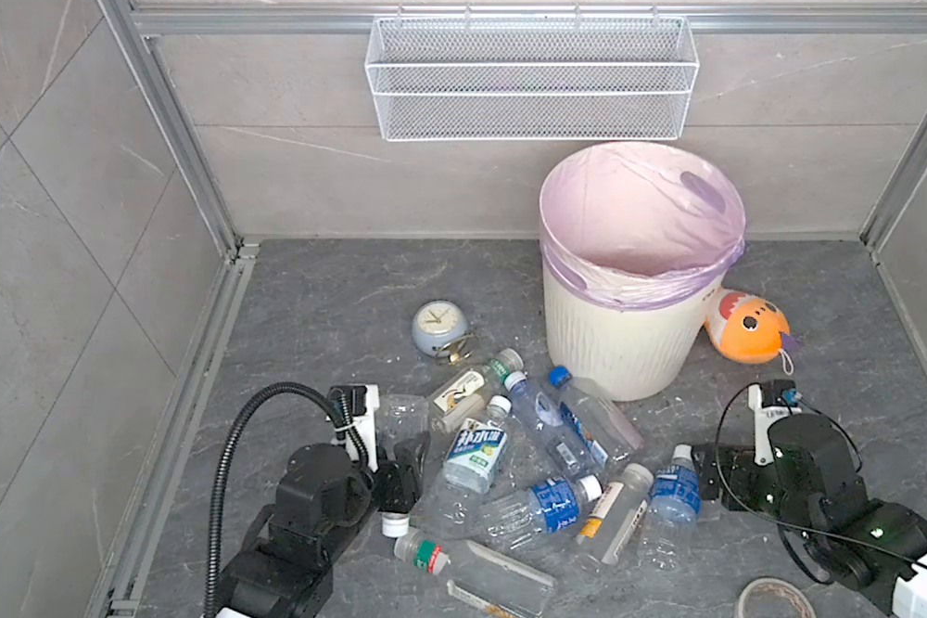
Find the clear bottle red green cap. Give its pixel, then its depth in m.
(491, 581), 0.852 m
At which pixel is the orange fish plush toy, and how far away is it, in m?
(753, 330), 0.986 m
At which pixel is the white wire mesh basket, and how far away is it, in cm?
(425, 87), 89.8 cm
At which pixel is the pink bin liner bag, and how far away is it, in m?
(629, 226), 1.034 m
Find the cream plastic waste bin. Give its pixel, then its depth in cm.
(628, 352), 89.9 cm
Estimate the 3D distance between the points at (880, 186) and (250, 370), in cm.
110.3
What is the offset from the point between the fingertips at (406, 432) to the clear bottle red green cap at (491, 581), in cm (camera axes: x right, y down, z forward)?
10.1, 19.5, 3.9
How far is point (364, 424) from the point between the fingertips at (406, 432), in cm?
10.5
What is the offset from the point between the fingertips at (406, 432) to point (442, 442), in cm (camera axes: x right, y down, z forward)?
2.5, 4.5, 15.6
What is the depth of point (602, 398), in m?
1.013
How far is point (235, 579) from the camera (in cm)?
57.7
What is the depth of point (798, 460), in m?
0.627
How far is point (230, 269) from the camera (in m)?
1.250
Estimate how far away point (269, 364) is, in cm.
106.5
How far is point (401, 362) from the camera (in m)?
1.064
